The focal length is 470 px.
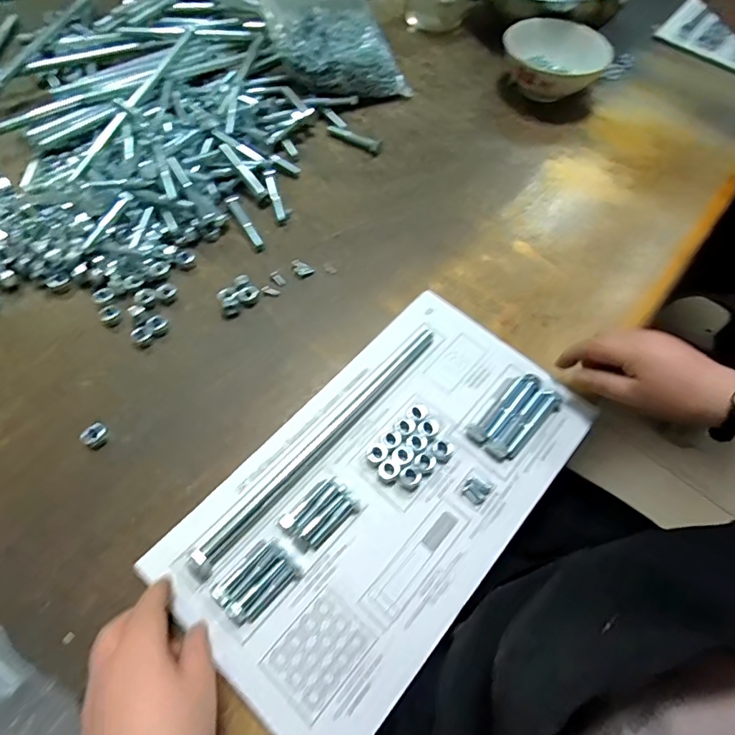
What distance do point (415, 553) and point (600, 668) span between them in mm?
162

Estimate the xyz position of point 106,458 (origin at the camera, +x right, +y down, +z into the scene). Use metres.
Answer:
(-0.207, 0.072, 0.368)

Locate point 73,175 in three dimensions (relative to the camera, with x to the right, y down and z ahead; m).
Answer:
(-0.313, -0.204, 0.492)

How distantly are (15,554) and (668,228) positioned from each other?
0.68m

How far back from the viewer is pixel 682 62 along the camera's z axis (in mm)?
724

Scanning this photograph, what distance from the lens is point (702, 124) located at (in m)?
0.65

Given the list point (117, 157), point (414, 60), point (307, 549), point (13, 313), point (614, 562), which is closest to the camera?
point (614, 562)

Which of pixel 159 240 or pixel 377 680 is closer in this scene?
pixel 377 680

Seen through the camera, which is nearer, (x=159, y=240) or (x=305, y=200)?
(x=159, y=240)

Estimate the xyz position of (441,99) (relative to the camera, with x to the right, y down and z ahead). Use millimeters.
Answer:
(101, -366, 636)

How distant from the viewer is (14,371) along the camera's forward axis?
39.9cm

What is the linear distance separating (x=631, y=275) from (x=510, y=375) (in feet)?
0.66

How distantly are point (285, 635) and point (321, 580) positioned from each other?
0.131 ft

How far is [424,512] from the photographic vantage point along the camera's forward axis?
0.36 metres

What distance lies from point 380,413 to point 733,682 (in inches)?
10.47

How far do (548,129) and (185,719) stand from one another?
2.259 feet

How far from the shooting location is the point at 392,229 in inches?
20.16

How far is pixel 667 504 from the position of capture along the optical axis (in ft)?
3.81

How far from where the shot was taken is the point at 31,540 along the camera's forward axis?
0.33m

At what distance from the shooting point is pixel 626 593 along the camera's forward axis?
21.9 cm

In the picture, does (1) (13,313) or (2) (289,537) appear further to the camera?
(1) (13,313)

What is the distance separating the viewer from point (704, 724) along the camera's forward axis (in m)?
0.16

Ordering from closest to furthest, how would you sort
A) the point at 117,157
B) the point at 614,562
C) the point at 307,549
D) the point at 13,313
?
the point at 614,562
the point at 307,549
the point at 13,313
the point at 117,157
